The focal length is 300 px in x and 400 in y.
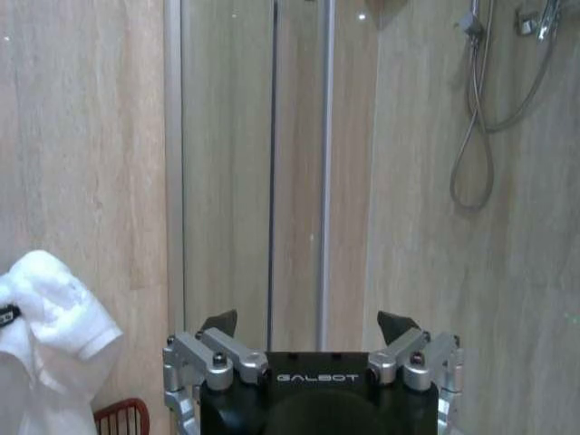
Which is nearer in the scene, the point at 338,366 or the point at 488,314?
the point at 338,366

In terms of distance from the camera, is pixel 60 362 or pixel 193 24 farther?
pixel 193 24

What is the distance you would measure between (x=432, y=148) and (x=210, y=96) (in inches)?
29.43

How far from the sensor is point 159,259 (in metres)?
0.732

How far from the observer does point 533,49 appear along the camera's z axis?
806 millimetres

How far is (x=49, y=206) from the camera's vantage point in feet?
1.911

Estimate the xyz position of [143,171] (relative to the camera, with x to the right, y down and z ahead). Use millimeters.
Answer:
(-346, -86, 686)

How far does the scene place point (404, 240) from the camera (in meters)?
1.079

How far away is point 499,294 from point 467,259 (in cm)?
11.2

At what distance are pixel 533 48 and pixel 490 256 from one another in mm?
445

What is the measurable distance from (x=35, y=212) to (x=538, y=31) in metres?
1.242

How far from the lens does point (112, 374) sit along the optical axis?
687 mm

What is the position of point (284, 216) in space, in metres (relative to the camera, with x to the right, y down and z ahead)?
(-0.026, -0.013, 0.941)

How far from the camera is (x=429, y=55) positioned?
3.296 feet

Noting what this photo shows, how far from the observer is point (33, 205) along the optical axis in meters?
0.567

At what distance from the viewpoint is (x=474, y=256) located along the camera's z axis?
0.914 meters

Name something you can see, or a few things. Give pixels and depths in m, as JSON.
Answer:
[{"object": "towel", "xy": [51, 336], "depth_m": 0.481}]

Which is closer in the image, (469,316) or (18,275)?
(18,275)
